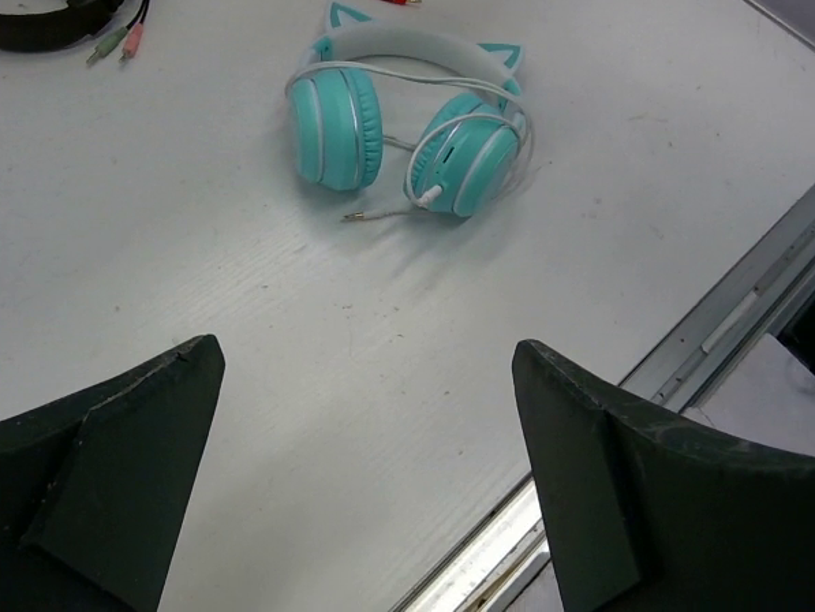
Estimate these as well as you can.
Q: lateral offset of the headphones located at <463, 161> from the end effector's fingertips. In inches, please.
2.1 inches right.
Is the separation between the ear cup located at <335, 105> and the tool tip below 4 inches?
No.
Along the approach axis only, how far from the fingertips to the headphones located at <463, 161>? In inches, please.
About 7.6 inches.
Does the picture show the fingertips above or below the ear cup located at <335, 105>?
Below.
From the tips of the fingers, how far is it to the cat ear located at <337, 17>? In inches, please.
About 15.2 inches.
